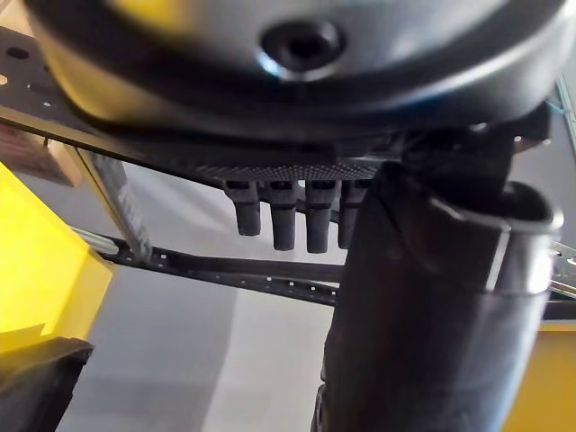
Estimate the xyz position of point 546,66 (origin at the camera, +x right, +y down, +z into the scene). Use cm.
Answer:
(4.5, -3.0, 4.8)

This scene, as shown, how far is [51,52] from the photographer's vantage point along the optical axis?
0.142ft

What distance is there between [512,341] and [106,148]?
0.16 meters

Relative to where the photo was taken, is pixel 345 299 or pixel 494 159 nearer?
pixel 494 159

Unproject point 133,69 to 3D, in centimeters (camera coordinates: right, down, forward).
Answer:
(-2.7, -2.6, 4.3)

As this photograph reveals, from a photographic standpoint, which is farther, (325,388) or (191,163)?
(325,388)

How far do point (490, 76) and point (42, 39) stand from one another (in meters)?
0.07

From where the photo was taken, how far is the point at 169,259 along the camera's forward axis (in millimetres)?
534

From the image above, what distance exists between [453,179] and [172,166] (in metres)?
0.13

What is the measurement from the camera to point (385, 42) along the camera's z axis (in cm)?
4.3

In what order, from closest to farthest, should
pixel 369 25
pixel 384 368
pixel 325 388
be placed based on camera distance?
pixel 369 25 → pixel 384 368 → pixel 325 388

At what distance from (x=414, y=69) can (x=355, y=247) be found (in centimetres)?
4.2

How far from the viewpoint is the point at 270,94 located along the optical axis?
0.153 feet

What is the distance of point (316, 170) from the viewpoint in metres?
0.07

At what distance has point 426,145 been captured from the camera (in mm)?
54

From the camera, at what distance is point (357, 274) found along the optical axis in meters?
0.07

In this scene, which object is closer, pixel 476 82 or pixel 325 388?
pixel 476 82

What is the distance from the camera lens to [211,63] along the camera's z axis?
0.04m

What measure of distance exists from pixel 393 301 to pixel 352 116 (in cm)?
4.0

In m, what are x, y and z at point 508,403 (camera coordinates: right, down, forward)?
(0.048, 0.040, 0.062)

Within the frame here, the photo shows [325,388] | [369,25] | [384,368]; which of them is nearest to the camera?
[369,25]

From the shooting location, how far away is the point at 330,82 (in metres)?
0.05

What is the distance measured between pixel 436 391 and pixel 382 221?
38mm
